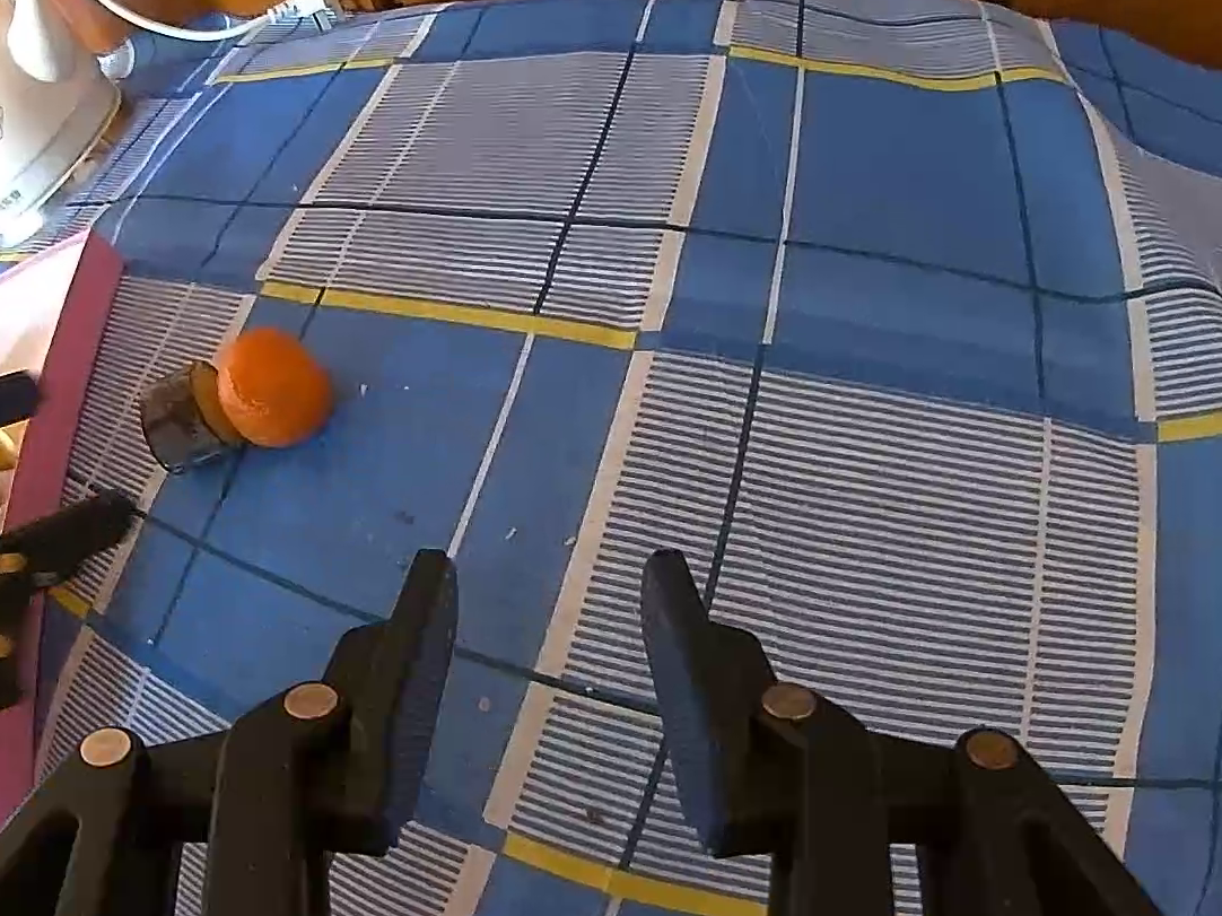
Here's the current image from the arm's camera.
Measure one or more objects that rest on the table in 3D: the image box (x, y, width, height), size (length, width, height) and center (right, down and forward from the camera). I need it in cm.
1. orange fruit: [216, 326, 117, 121], [3.6, 3.2, 3.4], [-11.2, -2.0, 21.9] cm

